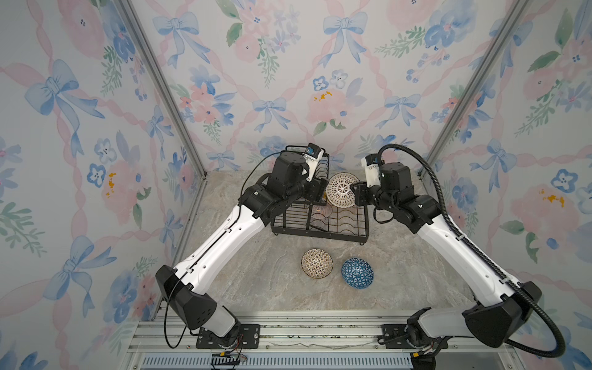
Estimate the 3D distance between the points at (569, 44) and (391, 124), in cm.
53.9
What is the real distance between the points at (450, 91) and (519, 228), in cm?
57.3
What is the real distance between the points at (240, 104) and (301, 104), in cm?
25.9
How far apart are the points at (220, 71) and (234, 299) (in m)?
0.849
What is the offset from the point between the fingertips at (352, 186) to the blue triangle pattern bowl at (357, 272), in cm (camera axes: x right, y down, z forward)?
4.6, 32.5, 12.6
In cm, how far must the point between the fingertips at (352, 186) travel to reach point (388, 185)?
20.3
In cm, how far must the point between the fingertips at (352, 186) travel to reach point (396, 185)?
22.0
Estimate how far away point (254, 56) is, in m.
0.838
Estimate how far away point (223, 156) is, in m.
1.187
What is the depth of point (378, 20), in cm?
76.6
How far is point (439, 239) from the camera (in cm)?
47.6
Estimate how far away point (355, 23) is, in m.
0.768
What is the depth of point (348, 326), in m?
0.785
